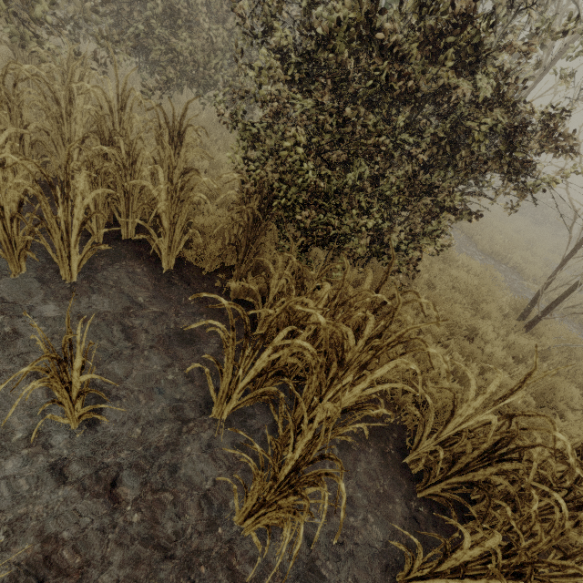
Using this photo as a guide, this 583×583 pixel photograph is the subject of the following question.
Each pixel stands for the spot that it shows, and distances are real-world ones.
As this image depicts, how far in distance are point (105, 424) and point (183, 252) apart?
8.67 ft

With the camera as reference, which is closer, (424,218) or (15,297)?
(15,297)

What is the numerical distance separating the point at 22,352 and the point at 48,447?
0.99 meters

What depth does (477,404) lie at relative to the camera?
2.70 metres

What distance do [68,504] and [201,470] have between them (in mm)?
944

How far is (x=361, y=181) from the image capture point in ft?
12.9

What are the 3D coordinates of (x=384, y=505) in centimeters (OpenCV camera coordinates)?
(93, 214, 292)

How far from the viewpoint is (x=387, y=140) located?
9.48 feet

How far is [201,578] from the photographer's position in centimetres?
209

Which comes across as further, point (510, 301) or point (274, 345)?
point (510, 301)

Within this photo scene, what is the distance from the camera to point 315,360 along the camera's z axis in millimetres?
2062

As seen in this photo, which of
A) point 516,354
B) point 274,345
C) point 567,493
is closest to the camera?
point 274,345

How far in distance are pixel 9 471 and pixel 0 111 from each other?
12.0 ft

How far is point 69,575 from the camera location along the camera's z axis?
1.89m

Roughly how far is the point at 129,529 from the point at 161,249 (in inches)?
112

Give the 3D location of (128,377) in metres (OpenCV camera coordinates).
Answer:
(-1.63, 0.86, 2.92)

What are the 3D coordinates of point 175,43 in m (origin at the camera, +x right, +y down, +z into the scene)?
(-2.56, -5.47, 6.43)

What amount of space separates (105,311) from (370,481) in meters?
3.46

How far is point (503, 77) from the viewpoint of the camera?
3.05 m

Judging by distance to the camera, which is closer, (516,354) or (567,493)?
(567,493)

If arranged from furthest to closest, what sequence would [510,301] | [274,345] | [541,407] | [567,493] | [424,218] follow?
[510,301] > [541,407] > [424,218] > [567,493] > [274,345]

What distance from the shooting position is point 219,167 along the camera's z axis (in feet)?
24.4

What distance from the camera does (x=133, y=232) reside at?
14.1 feet
